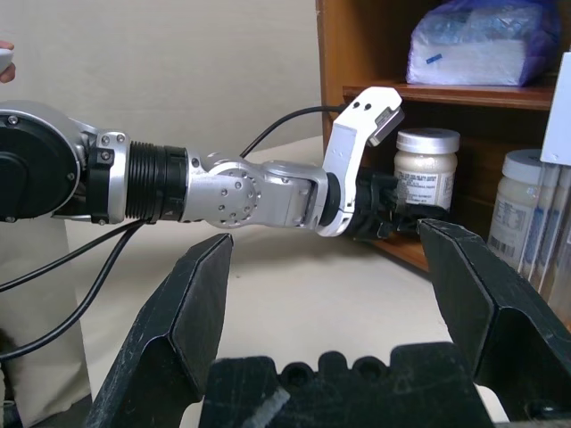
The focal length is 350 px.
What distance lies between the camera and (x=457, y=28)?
0.27 meters

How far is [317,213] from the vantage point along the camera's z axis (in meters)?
0.28

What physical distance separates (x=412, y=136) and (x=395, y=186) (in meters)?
0.04

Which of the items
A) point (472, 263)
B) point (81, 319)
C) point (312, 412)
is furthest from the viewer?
point (81, 319)

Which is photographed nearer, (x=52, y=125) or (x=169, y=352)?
(x=169, y=352)

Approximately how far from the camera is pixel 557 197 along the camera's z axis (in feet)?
0.68

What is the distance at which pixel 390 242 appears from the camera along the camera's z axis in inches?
12.41

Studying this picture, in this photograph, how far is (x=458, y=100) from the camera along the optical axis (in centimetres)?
24.0

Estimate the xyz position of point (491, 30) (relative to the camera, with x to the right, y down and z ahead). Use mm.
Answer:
(151, -132, 250)

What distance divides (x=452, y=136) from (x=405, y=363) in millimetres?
271

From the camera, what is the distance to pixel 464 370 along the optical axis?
0.06 meters

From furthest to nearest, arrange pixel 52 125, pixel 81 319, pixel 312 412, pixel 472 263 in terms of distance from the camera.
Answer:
pixel 81 319, pixel 52 125, pixel 472 263, pixel 312 412

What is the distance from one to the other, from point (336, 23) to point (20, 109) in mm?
267

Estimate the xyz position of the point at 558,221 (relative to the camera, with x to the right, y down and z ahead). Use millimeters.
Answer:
(166, 6, 208)

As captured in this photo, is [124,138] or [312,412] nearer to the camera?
[312,412]

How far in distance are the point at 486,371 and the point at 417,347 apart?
23 mm

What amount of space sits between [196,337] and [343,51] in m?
0.33

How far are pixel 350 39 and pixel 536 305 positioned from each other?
0.33 meters

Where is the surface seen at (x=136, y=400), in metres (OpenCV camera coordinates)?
(-0.026, 0.034, 0.061)

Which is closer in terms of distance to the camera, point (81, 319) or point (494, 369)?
point (494, 369)

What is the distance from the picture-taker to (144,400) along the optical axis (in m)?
0.06

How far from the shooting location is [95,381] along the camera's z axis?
209 mm

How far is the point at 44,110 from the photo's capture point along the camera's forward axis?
7.52 inches
